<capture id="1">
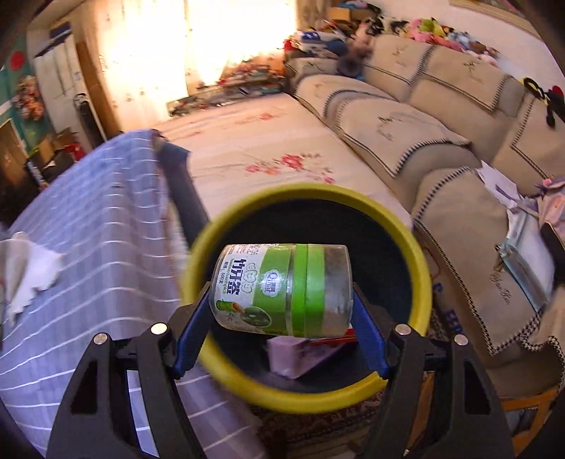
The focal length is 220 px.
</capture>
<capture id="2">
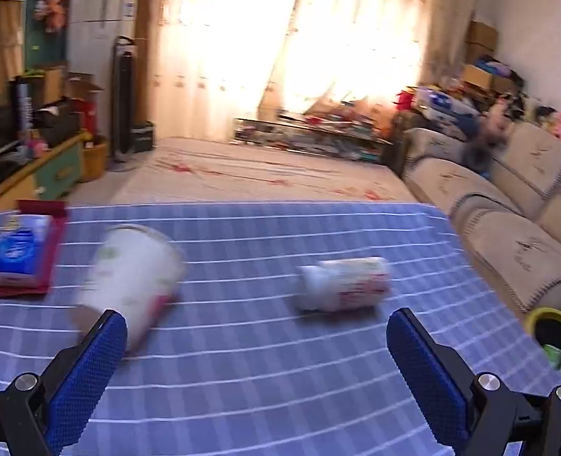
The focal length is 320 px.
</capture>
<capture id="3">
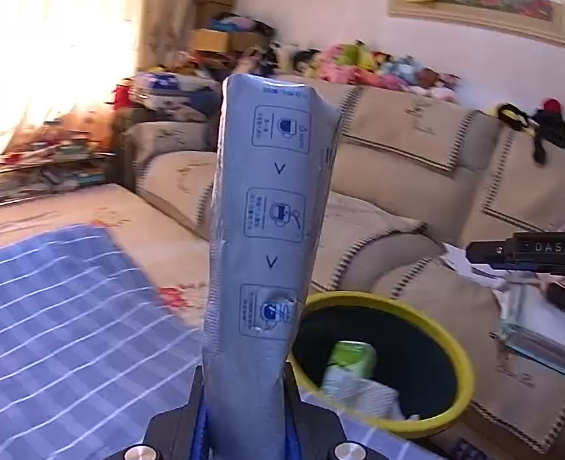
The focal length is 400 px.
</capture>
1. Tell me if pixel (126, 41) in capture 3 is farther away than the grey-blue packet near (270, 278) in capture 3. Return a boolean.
true
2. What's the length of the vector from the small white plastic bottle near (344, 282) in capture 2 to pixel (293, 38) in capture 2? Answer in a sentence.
They're about 2579 mm apart.
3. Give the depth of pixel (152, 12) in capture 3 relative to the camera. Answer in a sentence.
It's roughly 2487 mm from the lens.
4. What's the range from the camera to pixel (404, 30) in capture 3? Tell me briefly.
1855 mm from the camera.
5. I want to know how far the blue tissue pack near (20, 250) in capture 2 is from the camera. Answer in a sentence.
The blue tissue pack near (20, 250) in capture 2 sits about 215 mm away.
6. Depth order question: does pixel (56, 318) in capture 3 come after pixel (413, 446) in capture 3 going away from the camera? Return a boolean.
true
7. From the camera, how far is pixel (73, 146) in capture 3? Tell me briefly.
2251 mm, roughly.
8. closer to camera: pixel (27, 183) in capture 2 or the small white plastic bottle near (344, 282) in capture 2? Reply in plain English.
Looks like the small white plastic bottle near (344, 282) in capture 2.
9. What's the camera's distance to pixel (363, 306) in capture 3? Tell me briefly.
Roughly 511 mm.
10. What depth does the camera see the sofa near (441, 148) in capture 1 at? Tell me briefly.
Around 660 mm.
